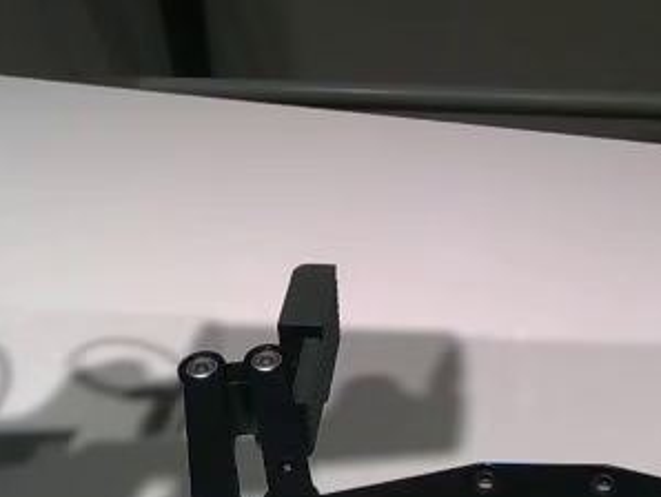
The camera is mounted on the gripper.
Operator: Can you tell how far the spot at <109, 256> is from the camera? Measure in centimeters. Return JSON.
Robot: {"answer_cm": 39.0}
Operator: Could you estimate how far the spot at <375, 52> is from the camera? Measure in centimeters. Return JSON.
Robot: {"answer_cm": 94.5}
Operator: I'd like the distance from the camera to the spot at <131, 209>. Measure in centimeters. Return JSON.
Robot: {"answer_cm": 41.9}
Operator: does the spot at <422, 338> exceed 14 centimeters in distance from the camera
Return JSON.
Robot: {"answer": true}
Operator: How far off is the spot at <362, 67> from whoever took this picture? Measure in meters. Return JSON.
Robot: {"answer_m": 0.960}
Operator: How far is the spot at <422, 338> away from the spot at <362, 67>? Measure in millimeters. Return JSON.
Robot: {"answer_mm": 675}
